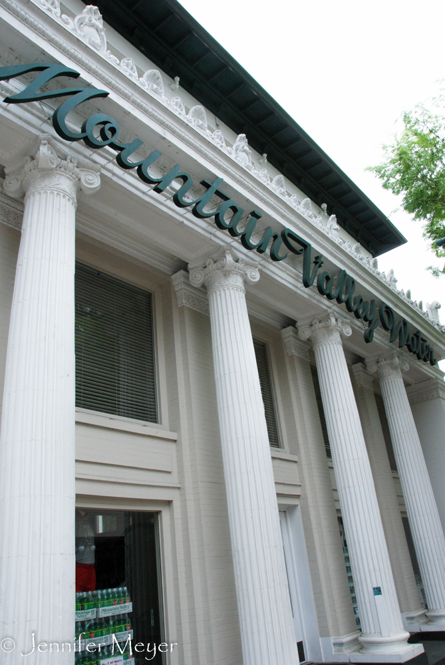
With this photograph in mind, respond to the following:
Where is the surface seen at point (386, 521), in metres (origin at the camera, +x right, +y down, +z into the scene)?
(4.69, 5.41, 14.93)

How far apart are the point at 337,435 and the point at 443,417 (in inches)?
351

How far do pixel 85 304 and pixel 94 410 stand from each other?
6.44 feet

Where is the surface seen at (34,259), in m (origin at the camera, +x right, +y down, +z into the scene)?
(-2.32, -0.90, 6.43)

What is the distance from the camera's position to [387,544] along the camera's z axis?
1470 cm

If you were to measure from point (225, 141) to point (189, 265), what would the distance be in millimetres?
4599

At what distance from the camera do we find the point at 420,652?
1030cm

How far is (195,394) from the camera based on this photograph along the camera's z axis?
10.1m

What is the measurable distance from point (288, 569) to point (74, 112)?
9.86m

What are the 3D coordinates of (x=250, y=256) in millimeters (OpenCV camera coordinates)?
(546, -1487, 10164)

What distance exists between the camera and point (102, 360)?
910cm

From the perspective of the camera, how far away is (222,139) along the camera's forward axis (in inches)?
384

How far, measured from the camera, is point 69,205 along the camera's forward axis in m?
7.07

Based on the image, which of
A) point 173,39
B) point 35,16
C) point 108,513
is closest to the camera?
point 35,16

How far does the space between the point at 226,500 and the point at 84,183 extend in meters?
5.83

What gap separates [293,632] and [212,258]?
6.35 meters

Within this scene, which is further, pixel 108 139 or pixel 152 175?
pixel 152 175

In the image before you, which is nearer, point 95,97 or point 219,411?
point 95,97

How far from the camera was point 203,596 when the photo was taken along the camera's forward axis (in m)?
8.52

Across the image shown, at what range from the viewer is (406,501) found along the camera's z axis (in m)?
14.6

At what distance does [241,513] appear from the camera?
8.16m

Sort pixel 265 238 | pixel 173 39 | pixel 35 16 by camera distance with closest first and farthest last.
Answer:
pixel 35 16 → pixel 265 238 → pixel 173 39

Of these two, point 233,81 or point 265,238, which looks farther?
point 233,81
